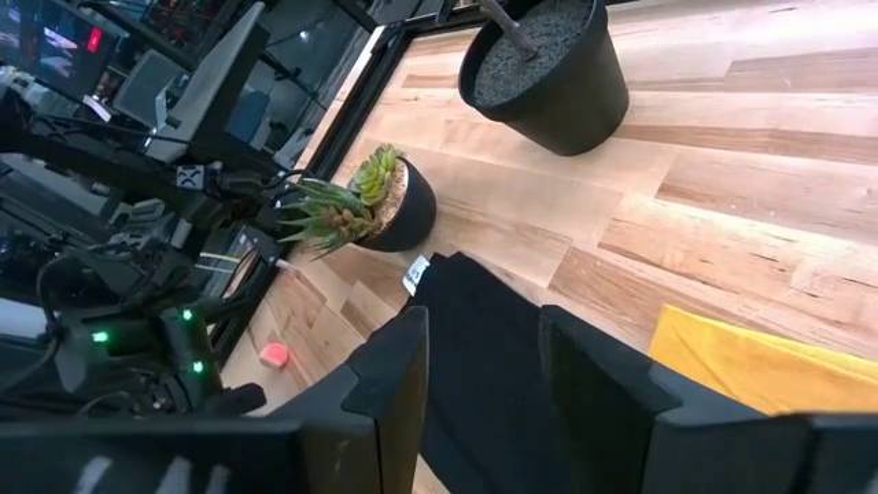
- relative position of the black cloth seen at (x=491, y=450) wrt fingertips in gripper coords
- right: 1.9 centimeters, down: 18.1 centimeters, forward: 14.0 centimeters
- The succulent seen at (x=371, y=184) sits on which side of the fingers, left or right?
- left
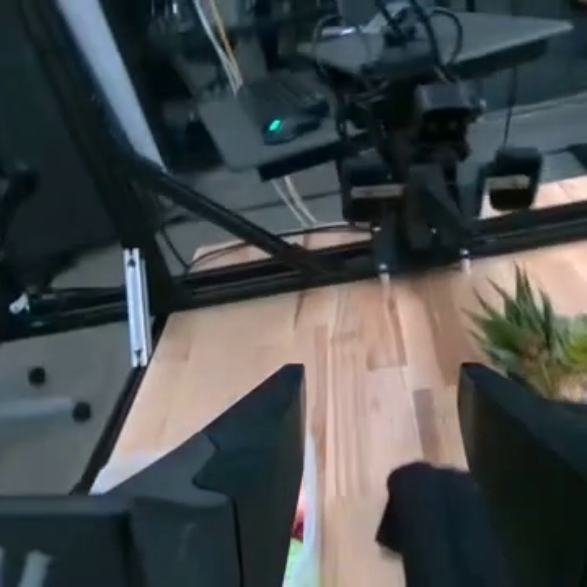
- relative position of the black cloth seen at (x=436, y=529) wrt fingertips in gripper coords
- right: 5.9 centimeters, down: 23.8 centimeters, forward: 20.2 centimeters
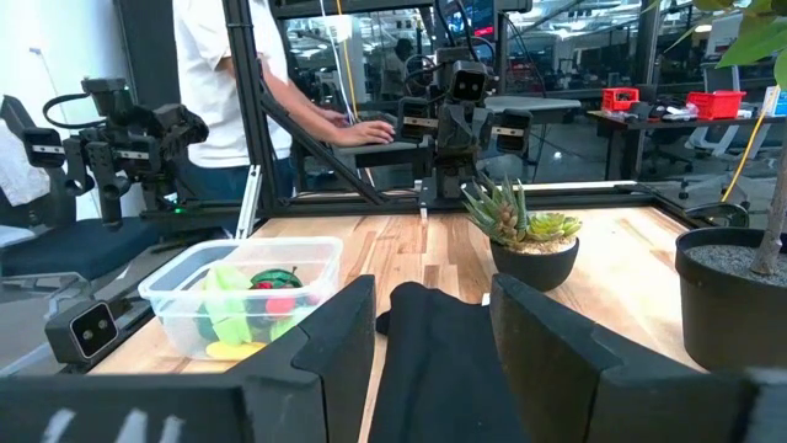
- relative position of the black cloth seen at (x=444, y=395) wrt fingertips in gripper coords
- right: 2.3 centimeters, down: 17.9 centimeters, forward: 14.7 centimeters
